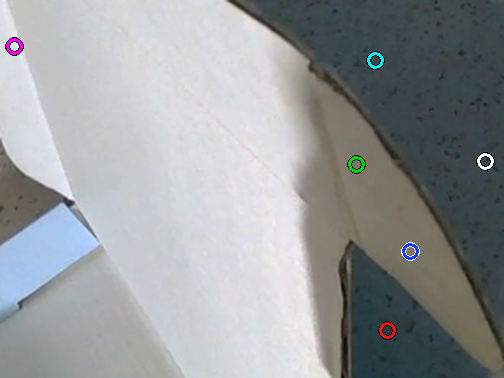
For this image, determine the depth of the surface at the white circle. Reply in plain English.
The camera is separated from the surface at the white circle by 25.8 cm.
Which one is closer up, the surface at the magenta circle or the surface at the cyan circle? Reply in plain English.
Of the two, the surface at the magenta circle and the surface at the cyan circle, the one nearest the camera is the surface at the magenta circle.
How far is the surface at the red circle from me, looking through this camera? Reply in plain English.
The distance from the camera to the surface at the red circle comes out to 24.1 cm.
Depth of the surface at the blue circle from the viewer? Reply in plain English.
As far as I can tell, the surface at the blue circle is 7.3 cm from the camera.
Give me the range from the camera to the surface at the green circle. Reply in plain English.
The distance from the camera to the surface at the green circle is 7.5 cm.
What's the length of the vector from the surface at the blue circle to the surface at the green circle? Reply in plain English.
A straight line from the surface at the blue circle to the surface at the green circle would be 1.1 cm long.
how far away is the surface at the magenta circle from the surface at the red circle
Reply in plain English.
Between the surface at the red circle and the surface at the magenta circle, the distance is 16.4 cm.
